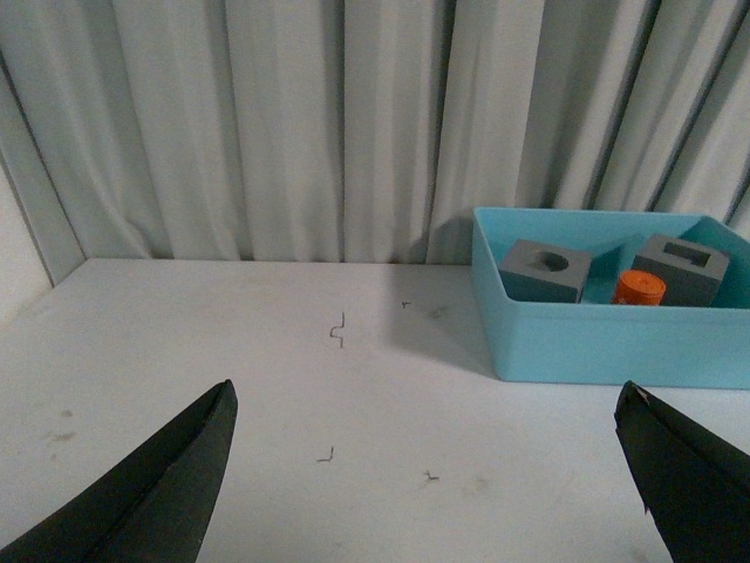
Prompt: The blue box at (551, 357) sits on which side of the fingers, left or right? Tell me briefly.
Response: Right, that's it.

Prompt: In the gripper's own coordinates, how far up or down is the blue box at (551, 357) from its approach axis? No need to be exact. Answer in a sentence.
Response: It's 22 cm down in the gripper's frame.

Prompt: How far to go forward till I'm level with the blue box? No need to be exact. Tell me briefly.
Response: Approx. 29 cm.

